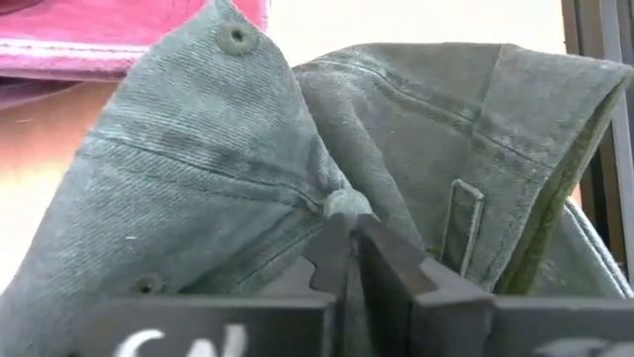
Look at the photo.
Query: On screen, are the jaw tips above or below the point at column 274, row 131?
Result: below
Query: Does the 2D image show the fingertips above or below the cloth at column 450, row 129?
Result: below
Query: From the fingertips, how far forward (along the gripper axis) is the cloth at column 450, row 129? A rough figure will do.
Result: 4 cm
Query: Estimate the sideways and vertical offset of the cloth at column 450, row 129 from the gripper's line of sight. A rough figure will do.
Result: right: 5 cm, up: 3 cm
